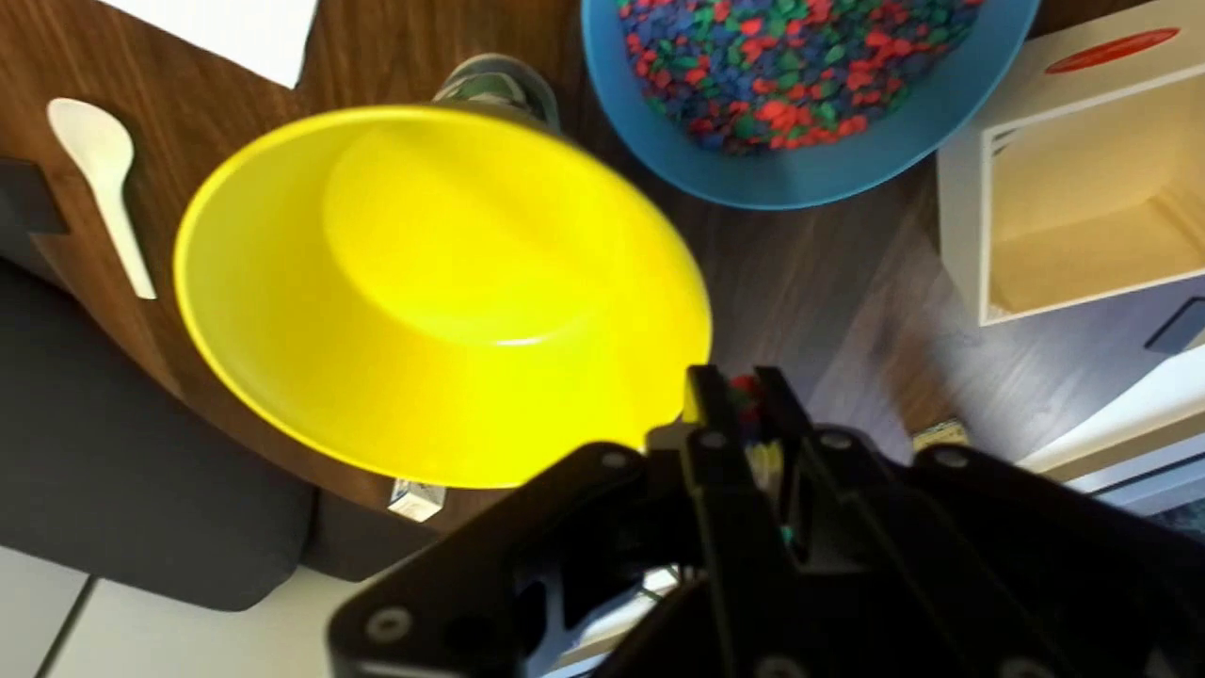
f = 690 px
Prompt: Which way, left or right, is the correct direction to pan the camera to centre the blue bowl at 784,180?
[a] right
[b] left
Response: a

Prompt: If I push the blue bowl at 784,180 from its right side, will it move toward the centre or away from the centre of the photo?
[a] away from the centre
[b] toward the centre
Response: b

